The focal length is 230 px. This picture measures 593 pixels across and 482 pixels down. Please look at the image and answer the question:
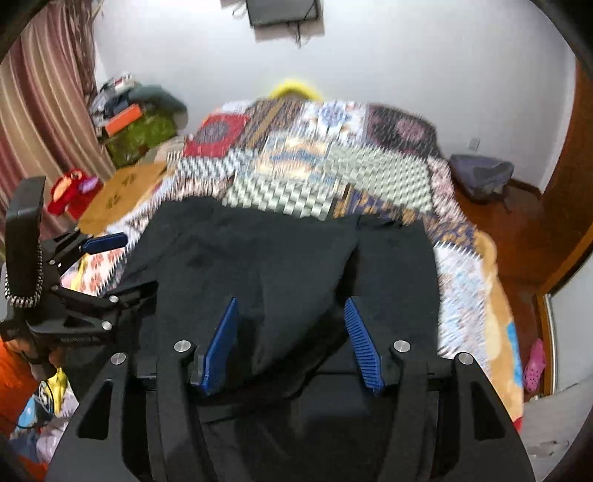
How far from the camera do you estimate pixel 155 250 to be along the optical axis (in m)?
0.346

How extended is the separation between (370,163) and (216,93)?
1.411 m

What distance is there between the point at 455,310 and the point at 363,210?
24.5 cm

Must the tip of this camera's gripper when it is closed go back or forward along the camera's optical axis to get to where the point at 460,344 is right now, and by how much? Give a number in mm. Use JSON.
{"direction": "forward", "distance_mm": 41}

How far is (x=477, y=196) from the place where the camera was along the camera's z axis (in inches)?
39.43

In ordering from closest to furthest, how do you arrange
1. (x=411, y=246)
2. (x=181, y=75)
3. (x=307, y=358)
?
(x=307, y=358)
(x=411, y=246)
(x=181, y=75)

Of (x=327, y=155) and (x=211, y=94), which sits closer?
(x=327, y=155)

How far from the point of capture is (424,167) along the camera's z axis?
0.496 m

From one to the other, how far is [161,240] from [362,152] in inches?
19.99

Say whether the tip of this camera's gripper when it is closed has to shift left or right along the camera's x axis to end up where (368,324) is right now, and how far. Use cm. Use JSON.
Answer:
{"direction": "right", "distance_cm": 3.2}

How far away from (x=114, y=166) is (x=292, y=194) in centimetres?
181.8

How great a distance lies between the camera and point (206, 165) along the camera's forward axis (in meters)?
0.561

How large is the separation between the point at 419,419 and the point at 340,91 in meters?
1.539

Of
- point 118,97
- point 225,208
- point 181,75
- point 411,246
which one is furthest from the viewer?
point 181,75

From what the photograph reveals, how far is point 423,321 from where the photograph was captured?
201mm

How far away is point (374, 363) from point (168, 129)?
6.609 feet

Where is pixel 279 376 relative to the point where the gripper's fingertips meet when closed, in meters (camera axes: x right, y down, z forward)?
(-0.009, 0.072, 0.039)

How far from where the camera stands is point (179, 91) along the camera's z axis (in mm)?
1325

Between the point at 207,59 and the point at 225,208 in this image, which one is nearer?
the point at 225,208

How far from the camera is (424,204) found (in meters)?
0.426

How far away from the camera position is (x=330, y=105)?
60.3 cm

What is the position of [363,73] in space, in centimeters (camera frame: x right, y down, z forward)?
(44.3, -102.4, 102.6)

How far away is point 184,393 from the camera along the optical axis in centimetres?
5.1

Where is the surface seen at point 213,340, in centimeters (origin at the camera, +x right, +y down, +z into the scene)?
(-2.9, 3.6, 7.9)

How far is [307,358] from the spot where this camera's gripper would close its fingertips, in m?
0.077

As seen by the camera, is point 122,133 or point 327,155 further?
point 122,133

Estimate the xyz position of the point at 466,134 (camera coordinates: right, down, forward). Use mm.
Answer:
(1200, -754, 1064)
